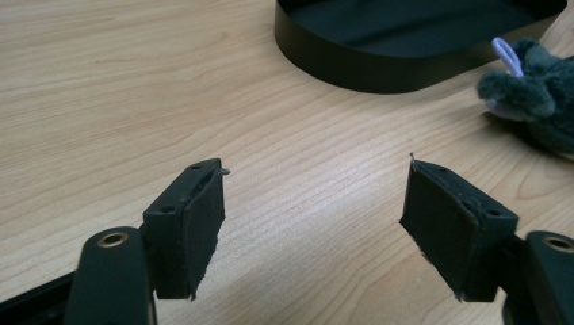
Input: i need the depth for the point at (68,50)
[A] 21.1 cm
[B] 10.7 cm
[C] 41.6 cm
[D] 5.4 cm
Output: A
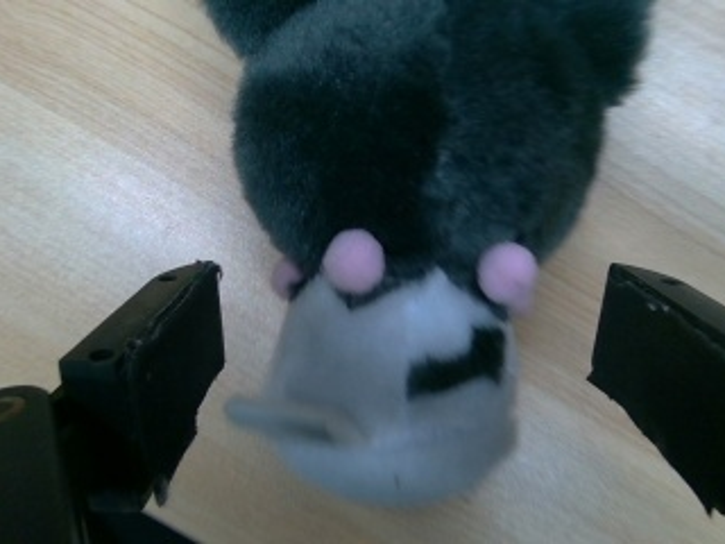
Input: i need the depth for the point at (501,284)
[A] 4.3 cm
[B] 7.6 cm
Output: B
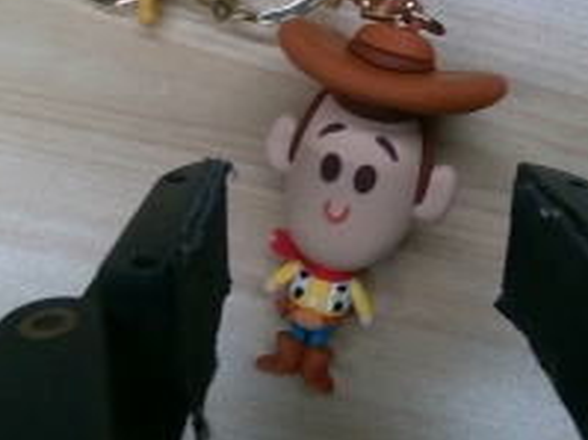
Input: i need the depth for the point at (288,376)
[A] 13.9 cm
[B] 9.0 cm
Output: A
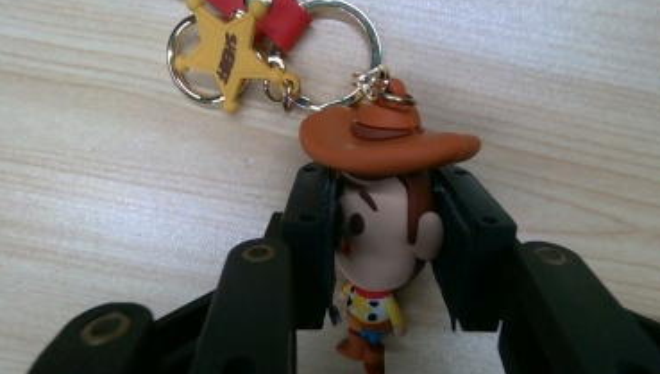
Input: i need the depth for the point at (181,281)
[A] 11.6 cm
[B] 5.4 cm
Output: A
